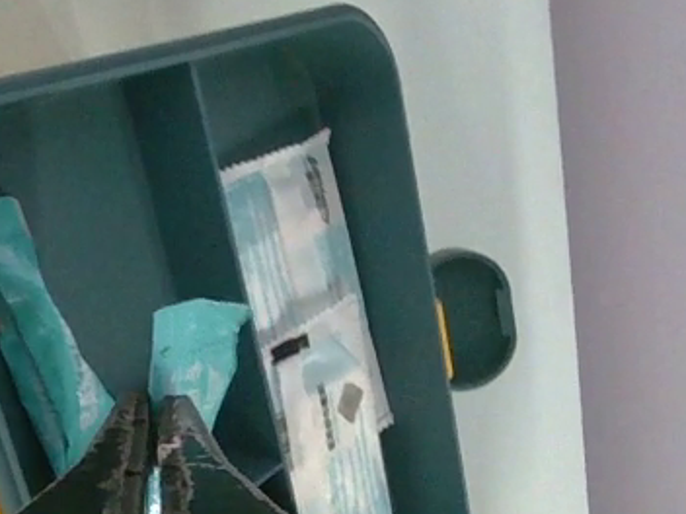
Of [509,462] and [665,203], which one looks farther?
[665,203]

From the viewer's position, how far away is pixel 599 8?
686 mm

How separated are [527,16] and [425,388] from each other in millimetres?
407

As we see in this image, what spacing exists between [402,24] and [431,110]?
5.4 centimetres

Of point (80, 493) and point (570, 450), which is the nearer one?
point (80, 493)

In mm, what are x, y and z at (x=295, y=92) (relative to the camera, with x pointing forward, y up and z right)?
(251, 48, -15)

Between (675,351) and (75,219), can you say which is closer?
(75,219)

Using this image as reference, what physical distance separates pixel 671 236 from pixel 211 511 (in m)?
0.658

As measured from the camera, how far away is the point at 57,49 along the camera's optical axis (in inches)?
12.00

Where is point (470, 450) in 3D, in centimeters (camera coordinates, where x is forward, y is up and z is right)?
(55.9, -12.5, 7.9)

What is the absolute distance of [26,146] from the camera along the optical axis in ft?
0.592

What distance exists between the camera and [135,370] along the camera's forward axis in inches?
7.95

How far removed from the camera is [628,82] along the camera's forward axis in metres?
0.687

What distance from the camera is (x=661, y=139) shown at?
684mm

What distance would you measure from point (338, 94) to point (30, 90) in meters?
0.120

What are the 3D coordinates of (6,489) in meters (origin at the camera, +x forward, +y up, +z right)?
(0.146, -0.044, -0.063)

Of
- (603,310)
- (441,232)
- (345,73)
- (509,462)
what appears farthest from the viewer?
(603,310)

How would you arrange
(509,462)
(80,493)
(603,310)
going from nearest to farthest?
1. (80,493)
2. (509,462)
3. (603,310)

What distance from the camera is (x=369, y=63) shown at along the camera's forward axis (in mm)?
249

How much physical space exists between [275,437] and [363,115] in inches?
3.94

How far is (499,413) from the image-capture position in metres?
0.591

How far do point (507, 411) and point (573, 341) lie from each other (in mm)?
113

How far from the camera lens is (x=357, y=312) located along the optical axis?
0.874 ft
